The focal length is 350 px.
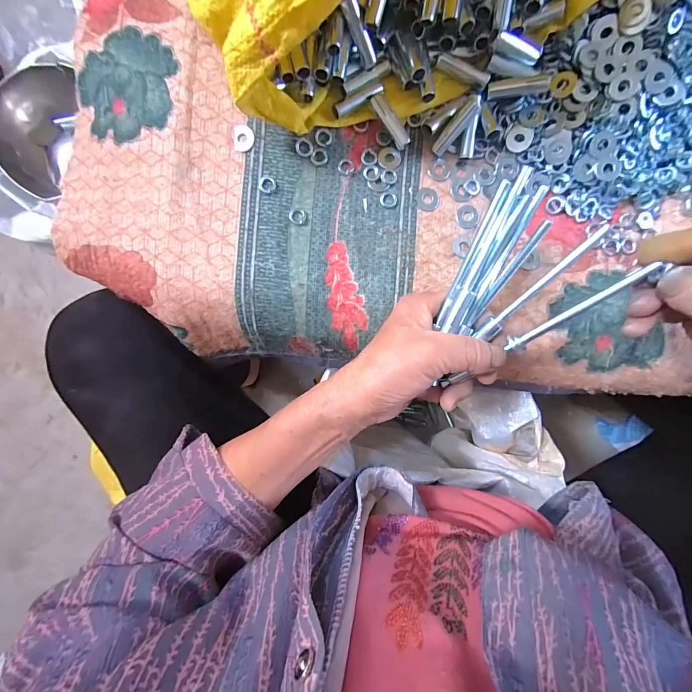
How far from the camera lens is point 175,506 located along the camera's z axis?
24.4 centimetres

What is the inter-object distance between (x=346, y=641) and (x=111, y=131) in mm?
390

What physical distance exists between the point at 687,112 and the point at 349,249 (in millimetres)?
272

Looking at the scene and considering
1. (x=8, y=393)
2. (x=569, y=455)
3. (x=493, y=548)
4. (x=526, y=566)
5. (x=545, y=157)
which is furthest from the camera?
(x=569, y=455)

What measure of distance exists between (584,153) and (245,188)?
26.9 centimetres

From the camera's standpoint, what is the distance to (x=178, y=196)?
27.2 centimetres

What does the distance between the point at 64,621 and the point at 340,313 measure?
0.840 feet

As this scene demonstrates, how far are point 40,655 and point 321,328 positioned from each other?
10.20 inches

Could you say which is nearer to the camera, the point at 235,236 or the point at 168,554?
the point at 168,554

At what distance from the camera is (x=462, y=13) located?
0.808ft

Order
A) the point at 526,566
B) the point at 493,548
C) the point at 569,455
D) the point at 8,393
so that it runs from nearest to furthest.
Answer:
the point at 526,566 → the point at 493,548 → the point at 8,393 → the point at 569,455

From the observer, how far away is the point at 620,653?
0.590ft

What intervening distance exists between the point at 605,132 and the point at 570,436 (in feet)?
2.403

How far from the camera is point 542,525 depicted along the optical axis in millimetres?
321

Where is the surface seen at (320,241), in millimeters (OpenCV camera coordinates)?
(-21, -84, 281)

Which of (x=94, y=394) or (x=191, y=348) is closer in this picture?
(x=94, y=394)

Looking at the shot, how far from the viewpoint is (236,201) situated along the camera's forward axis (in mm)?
275

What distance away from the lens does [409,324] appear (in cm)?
23.4

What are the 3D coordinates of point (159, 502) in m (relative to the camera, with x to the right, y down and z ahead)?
(-0.132, 0.111, 0.248)

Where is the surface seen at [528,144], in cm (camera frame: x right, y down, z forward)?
(14.4, -15.9, 27.6)

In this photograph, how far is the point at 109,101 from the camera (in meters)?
0.282

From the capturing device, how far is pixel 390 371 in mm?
223

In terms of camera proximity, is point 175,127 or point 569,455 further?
point 569,455
